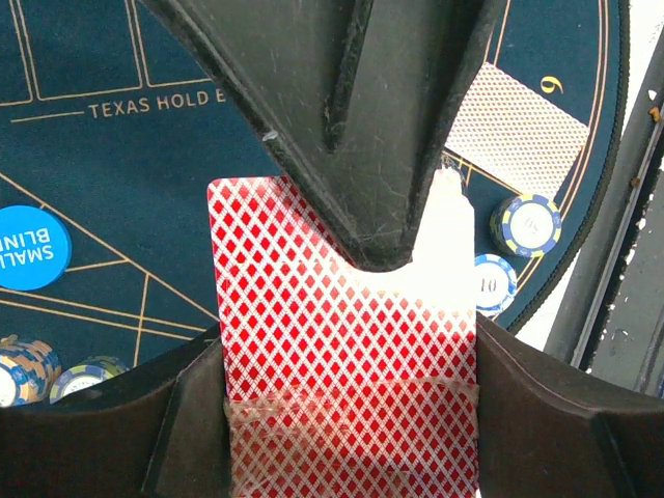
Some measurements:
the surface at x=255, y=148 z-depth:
28 cm.
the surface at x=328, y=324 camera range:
11 cm.
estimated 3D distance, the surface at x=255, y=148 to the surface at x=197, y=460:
22 cm.
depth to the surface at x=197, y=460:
9 cm.
